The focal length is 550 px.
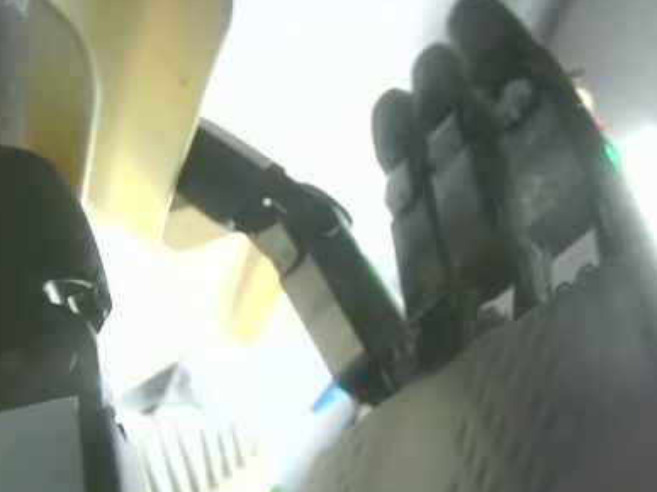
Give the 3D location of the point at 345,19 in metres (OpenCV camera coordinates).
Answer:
(0.006, -0.076, 0.187)

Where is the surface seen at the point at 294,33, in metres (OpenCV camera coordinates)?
(-0.010, -0.065, 0.174)

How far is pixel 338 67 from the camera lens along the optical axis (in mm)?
201

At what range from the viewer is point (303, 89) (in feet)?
0.642

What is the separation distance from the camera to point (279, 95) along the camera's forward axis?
0.190m

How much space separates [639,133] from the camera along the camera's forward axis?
31.5 cm

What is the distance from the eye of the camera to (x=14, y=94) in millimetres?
131

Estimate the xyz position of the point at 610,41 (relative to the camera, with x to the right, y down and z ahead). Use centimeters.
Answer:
(16.5, -12.2, 30.4)

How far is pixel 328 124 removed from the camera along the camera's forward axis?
0.731ft

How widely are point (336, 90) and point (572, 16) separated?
0.197m

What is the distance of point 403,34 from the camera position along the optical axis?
8.51 inches

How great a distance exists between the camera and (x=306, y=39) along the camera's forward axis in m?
0.180

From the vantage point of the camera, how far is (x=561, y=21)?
323mm
